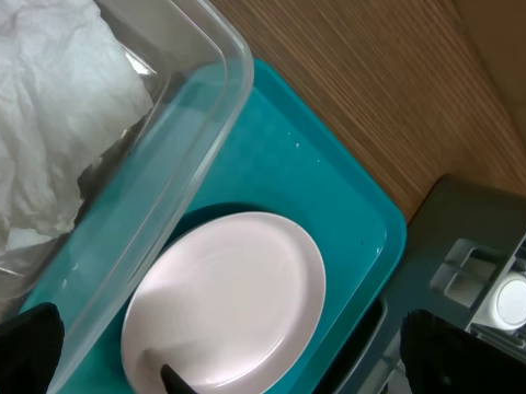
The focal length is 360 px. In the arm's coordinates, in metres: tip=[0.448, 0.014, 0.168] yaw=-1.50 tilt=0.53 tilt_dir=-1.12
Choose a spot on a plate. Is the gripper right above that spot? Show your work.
Plate: pixel (226, 306)
Going straight down, the gripper lands at: (157, 239)
Error right in the picture ≈ 0.085 m
Error up in the picture ≈ -0.114 m
Picture right, in the arm's axes = (cos(yaw), sin(yaw)) = (cos(-1.50), sin(-1.50)) = (0.071, -0.997)
Picture up, in the arm's axes = (-sin(yaw), cos(yaw)) = (0.997, 0.071)
Move = error right · picture right + error up · picture up = 0.085 · (0.071, -0.997) + (-0.114) · (0.997, 0.071) = (-0.108, -0.093) m
New position = tip + move = (0.448, 0.014) + (-0.108, -0.093) = (0.340, -0.079) m
Distance to move = √((-0.108)² + (-0.093)²) = 0.143 m
Lined up (within 0.02 m)? 0.143 ≥ 0.02, so no
